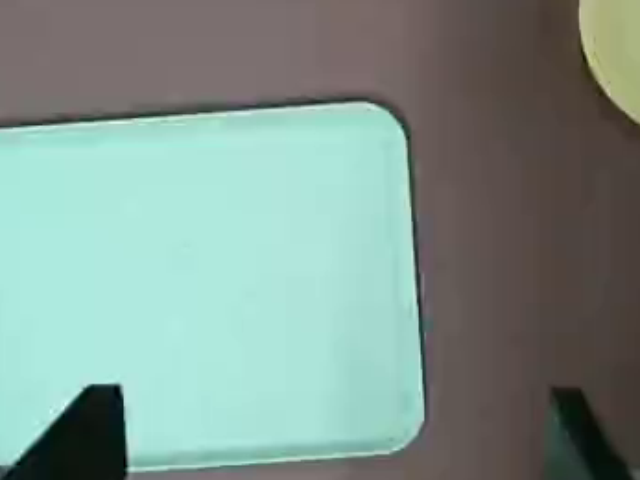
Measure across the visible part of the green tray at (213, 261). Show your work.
Physical size ≈ 26.8 cm
Opposite edges: (142, 119), (167, 467)
Size in pixels = √((167 − 142)² + (467 − 119)²) = 349 px
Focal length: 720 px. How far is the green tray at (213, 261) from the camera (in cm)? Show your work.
Distance from the camera = focal length × physical size / size in pixels = 720 × 26.8 / 349 = 55.3 cm
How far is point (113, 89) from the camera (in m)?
0.518
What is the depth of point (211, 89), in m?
0.519
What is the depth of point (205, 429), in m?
0.547
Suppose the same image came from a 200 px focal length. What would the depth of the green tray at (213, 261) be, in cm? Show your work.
Distance from the camera = focal length × physical size / size in pixels = 200 × 26.8 / 349 = 15.4 cm
